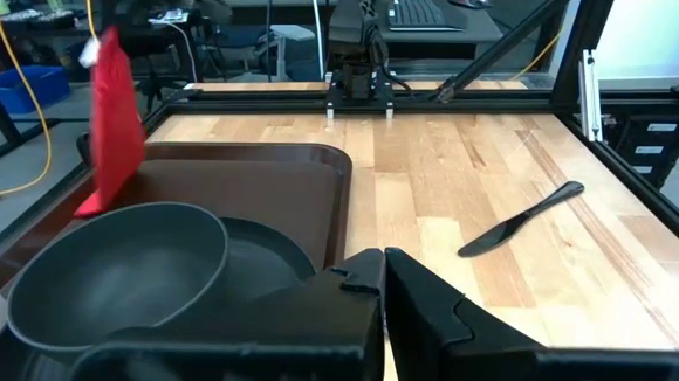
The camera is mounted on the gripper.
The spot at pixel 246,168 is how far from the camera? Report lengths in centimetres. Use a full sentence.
Looking through the camera, the spot at pixel 246,168 is about 55 cm away.
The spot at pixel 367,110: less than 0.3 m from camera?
no
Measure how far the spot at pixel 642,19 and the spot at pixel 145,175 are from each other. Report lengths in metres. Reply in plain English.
Straight-line distance, the spot at pixel 642,19 to the spot at pixel 145,175: 3.49 m.
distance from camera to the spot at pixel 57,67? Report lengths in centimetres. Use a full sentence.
The distance from the camera to the spot at pixel 57,67 is 312 cm.
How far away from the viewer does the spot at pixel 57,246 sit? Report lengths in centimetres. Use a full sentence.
In this image, the depth of the spot at pixel 57,246 is roughly 30 cm.
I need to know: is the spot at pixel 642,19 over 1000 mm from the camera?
yes
